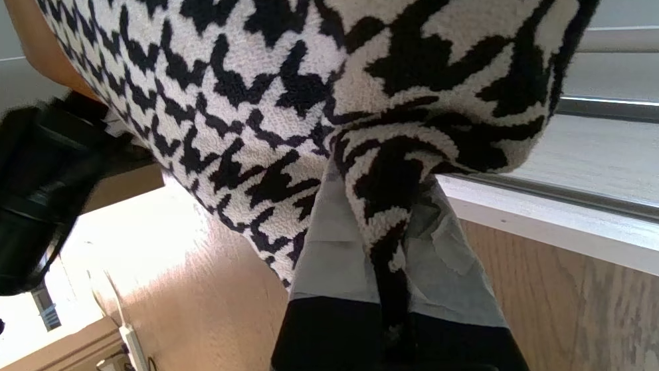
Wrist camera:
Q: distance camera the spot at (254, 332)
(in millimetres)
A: About 652 mm.
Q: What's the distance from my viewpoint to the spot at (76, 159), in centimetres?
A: About 30.5 cm.
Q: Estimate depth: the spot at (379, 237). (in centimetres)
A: About 9.0 cm.
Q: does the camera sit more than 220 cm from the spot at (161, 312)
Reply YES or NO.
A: NO.
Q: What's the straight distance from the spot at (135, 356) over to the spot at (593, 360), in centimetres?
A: About 121.8 cm.
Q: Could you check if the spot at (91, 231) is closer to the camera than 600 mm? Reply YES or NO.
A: NO.
